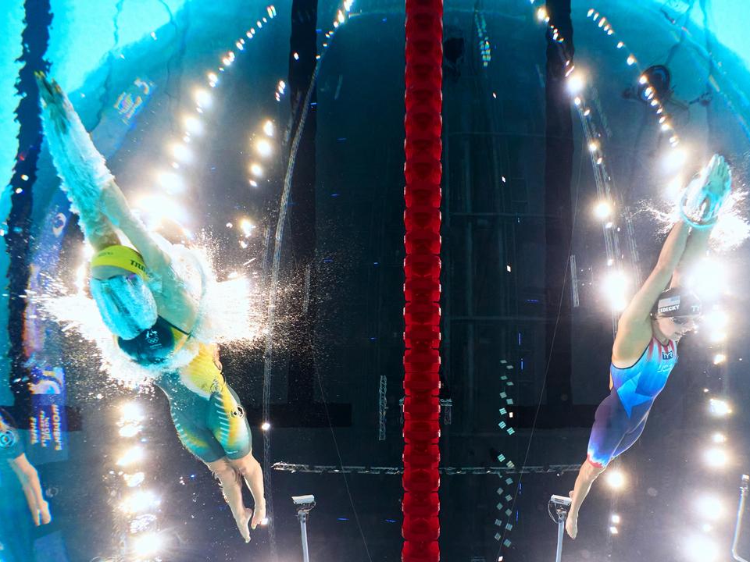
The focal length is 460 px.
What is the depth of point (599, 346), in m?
1.946
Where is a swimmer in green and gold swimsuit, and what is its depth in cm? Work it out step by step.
Pixel: (152, 313)
Endpoints: (37, 77), (260, 521)
Size in the image = sqrt((260 - 37)^2 + (521 - 77)^2) = 497 px
Physical size: about 209.5 cm
Distance from the camera = focal length * physical size / size in the image = 460 * 209.5 / 497 = 193.9 cm
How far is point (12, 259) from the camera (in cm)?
200.8
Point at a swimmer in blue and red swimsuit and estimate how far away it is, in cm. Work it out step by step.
Pixel: (650, 338)
Endpoints: (569, 533), (723, 158)
Size in the image = sqrt((723 - 569)^2 + (533 - 158)^2) = 405 px
Physical size: about 176.9 cm
Distance from the camera = focal length * physical size / size in the image = 460 * 176.9 / 405 = 200.9 cm
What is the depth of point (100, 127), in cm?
198.0
